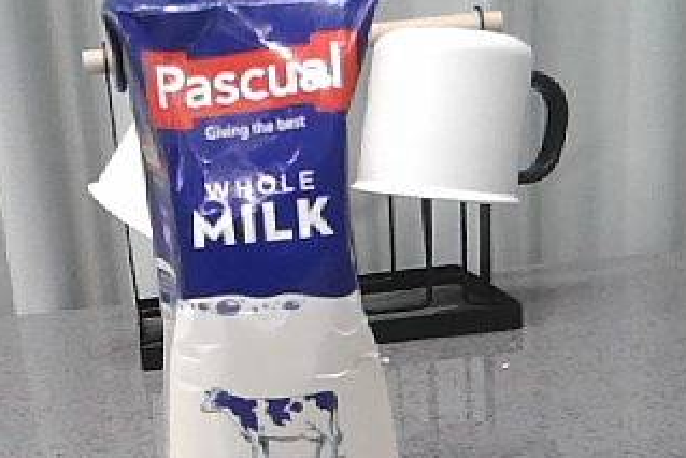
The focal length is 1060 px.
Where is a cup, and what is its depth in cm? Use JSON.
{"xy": [446, 89], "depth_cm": 54.2}
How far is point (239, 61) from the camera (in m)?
0.27
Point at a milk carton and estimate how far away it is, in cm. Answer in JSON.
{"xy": [237, 31], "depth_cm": 26.8}
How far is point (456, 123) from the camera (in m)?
0.55
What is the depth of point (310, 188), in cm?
27.4
